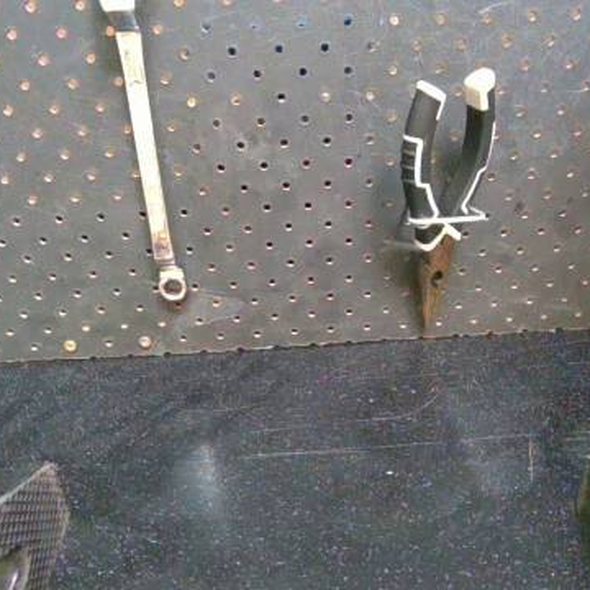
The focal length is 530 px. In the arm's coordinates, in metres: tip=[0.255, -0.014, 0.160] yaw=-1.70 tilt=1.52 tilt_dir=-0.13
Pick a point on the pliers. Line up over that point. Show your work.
Pliers: pixel (436, 215)
Spot straight below the gripper: below the image
Gap right in the image ≈ 0.059 m
Gap up in the image ≈ 0.228 m
Image right, in the arm's axes = (cos(yaw), sin(yaw)) = (cos(-1.70), sin(-1.70)) = (-0.129, -0.992)
Image up, in the arm's axes = (-sin(yaw), cos(yaw)) = (0.992, -0.129)
Move = gap right * image right + gap up * image up = 0.059 * (-0.129, -0.992) + 0.228 * (0.992, -0.129) = (0.219, -0.088) m
Goal = tip + move = (0.255, -0.014) + (0.219, -0.088) = (0.474, -0.102) m
Length of the move = sqrt(0.219^2 + (-0.088)^2) = 0.236 m
Lined up to begin with (within 0.02 m)? 0.236 >= 0.02, so no
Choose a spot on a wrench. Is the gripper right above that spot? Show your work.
Wrench: pixel (171, 289)
Spot straight below the gripper: below the image
Gap right in the image ≈ -0.109 m
Gap up in the image ≈ 0.240 m
Image right, in the arm's axes = (cos(yaw), sin(yaw)) = (cos(-1.70), sin(-1.70)) = (-0.129, -0.992)
Image up, in the arm's axes = (-sin(yaw), cos(yaw)) = (0.992, -0.129)
Move = gap right * image right + gap up * image up = -0.109 * (-0.129, -0.992) + 0.240 * (0.992, -0.129) = (0.252, 0.077) m
Goal = tip + move = (0.255, -0.014) + (0.252, 0.077) = (0.507, 0.063) m
Length of the move = sqrt(0.252^2 + 0.077^2) = 0.264 m
Lined up (within 0.02 m)? 0.264 >= 0.02, so no
